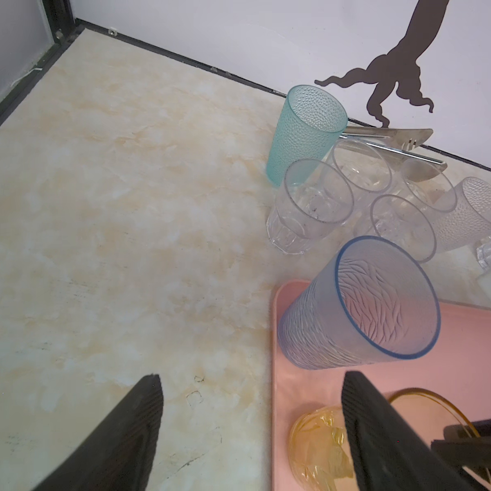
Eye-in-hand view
Which half of the frame is the worse place to drop a tool that must not touch the salmon-pink rectangular tray near (481, 367), right or left?
Answer:
right
To come at the frosted tumbler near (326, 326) from its side facing away from the gripper, should you approach it from its right or left, in the camera's view?
Answer:
right
